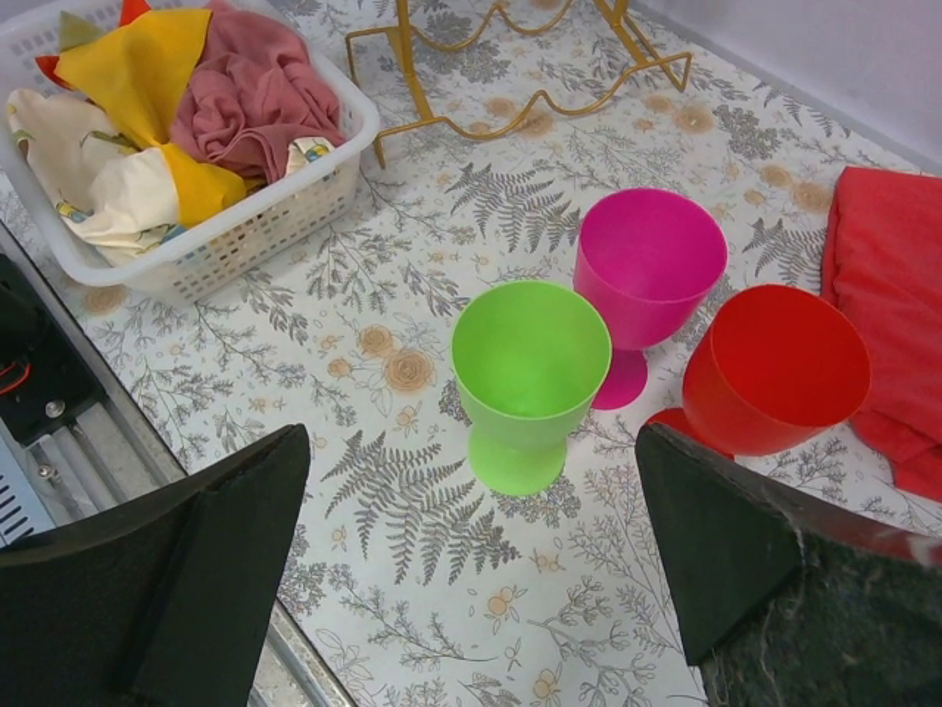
the pink cup at (x=652, y=249) distance (gripper tips) (metres) = 0.28
